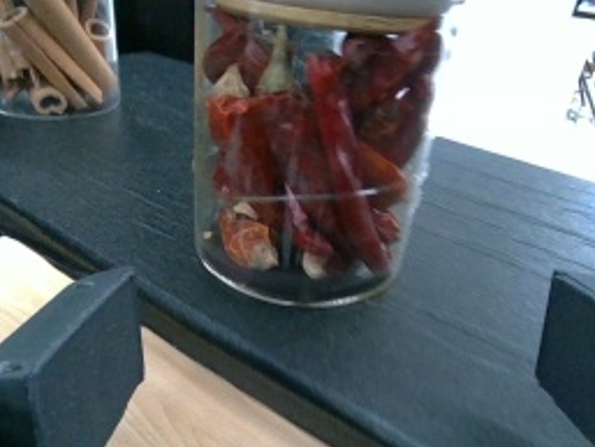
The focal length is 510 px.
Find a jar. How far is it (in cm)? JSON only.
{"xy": [318, 59], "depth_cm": 10.4}
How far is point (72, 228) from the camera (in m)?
0.158
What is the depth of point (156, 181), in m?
0.192
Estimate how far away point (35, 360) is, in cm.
6.4
